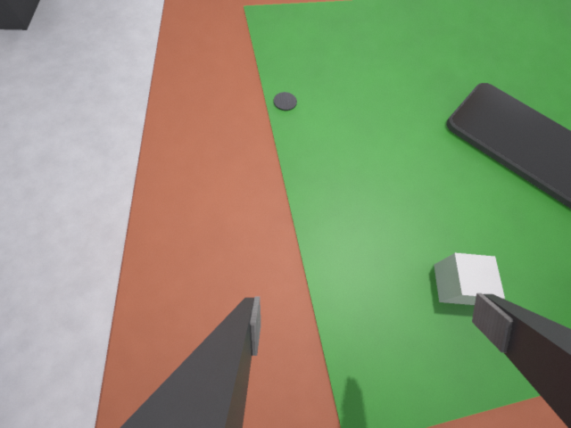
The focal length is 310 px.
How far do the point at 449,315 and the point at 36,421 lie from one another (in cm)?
96.7

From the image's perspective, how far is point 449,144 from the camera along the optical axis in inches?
10.74

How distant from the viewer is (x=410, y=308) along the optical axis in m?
0.209

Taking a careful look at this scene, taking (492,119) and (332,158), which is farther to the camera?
(492,119)

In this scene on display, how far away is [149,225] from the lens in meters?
0.222

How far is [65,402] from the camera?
0.747m

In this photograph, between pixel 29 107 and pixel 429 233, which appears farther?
pixel 29 107

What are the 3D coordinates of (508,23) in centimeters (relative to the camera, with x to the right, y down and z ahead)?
(25.8, -22.0, 35.6)

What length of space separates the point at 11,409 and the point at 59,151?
75.5 cm

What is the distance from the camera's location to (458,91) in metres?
0.302

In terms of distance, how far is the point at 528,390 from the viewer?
0.632 ft

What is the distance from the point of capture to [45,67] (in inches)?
47.17

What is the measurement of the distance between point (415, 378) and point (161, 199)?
8.29 inches

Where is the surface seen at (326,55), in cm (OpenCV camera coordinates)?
(4.2, -15.9, 31.0)

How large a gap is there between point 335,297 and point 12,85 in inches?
59.47

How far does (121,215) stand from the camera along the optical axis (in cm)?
96.2

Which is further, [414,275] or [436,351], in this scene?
[414,275]
